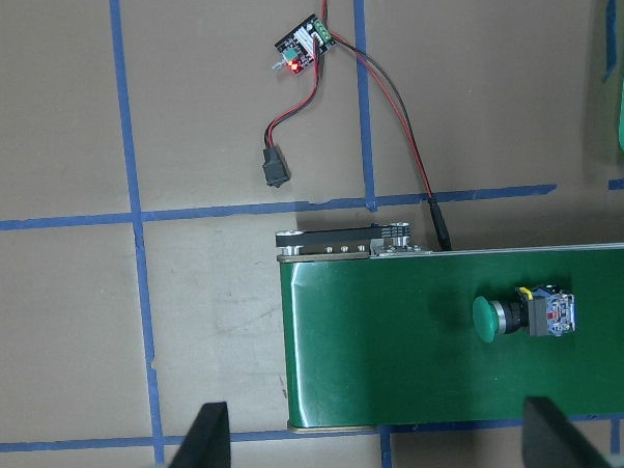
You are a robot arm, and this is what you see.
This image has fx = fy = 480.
* **TCP lateral offset to the green cap @ (484, 315):** Right: 11.0cm
* **the green cap @ (484, 315) depth along approach from the gripper tips:** 23.7cm
